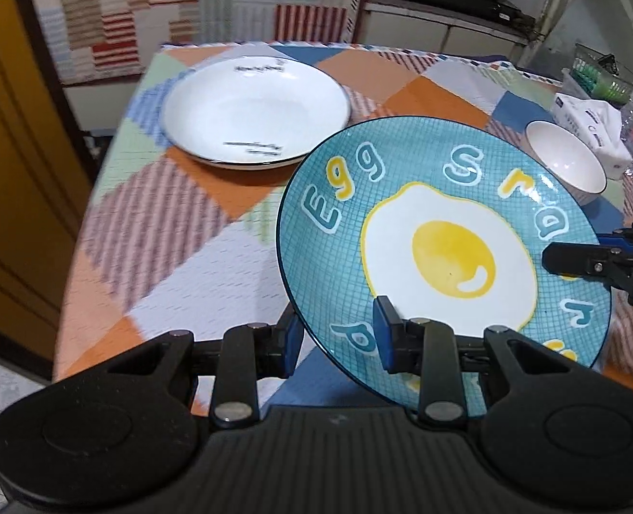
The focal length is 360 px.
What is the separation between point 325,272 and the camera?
0.546ft

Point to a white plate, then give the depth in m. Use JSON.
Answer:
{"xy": [255, 112], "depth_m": 0.376}

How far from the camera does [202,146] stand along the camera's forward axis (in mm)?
333

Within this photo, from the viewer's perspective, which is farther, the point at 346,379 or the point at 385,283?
the point at 346,379

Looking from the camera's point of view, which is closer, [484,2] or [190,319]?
[190,319]

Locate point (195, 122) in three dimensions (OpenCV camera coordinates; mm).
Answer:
(-131, -140, 349)

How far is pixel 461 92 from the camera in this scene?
1.523 ft

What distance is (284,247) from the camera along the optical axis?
155mm

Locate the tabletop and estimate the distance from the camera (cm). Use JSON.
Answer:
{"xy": [178, 235], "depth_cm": 29.1}

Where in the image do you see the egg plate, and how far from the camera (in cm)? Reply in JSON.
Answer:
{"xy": [447, 259], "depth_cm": 18.8}

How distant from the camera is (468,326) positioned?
17.0cm

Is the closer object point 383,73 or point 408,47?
point 383,73

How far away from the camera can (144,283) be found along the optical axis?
0.865ft

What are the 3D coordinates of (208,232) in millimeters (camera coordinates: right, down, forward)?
(-91, -20, 295)

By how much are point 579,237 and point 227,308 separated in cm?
24.7

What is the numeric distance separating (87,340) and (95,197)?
0.15m

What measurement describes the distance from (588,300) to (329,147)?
17.1 cm

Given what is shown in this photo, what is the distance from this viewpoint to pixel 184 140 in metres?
0.32

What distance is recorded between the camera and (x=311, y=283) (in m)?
0.16

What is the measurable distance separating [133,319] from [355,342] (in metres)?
0.18
